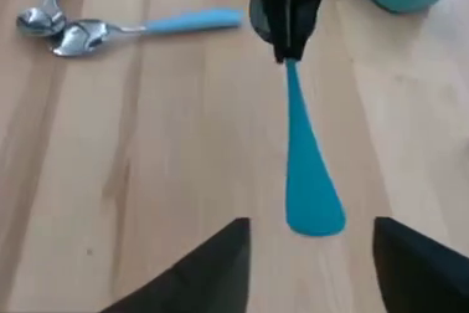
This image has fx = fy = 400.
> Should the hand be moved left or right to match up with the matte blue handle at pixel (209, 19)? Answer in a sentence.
To line up with the matte blue handle at pixel (209, 19), the gripper must shift left.
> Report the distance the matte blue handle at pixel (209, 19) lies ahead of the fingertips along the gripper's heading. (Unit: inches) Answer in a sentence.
Moving straight along its axis, the tool tip reaches the level of the matte blue handle at pixel (209, 19) after 10 in.
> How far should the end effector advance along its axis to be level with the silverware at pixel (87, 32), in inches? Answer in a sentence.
The silverware at pixel (87, 32) lies ahead of the gripper tips, along the gripper axis, by 8 in.
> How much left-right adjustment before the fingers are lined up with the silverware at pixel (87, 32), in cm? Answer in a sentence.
The left-right offset of the silverware at pixel (87, 32) with respect to the end effector is 14 cm to the left.
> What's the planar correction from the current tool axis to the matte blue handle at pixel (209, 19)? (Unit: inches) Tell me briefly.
Go 3 in to the left and 2 in up.
